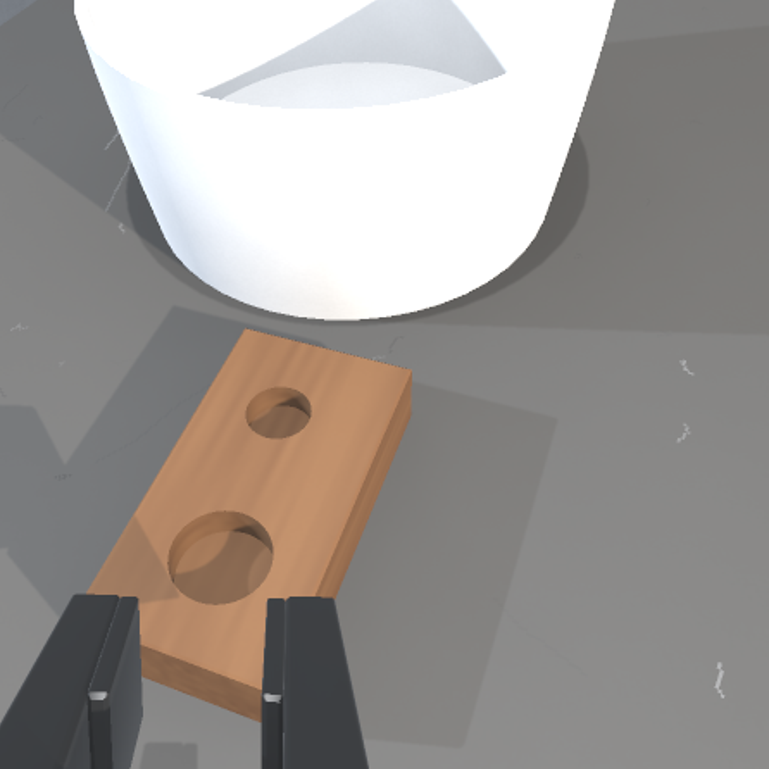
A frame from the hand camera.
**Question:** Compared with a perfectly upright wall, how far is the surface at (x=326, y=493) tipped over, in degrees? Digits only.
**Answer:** 90

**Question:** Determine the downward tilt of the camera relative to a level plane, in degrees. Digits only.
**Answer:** 50

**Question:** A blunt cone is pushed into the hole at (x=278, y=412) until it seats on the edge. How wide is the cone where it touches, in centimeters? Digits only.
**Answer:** 1.2

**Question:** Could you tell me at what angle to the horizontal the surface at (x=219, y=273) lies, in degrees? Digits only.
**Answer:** 81

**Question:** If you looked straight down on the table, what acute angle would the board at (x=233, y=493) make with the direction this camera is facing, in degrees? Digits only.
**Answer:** 19

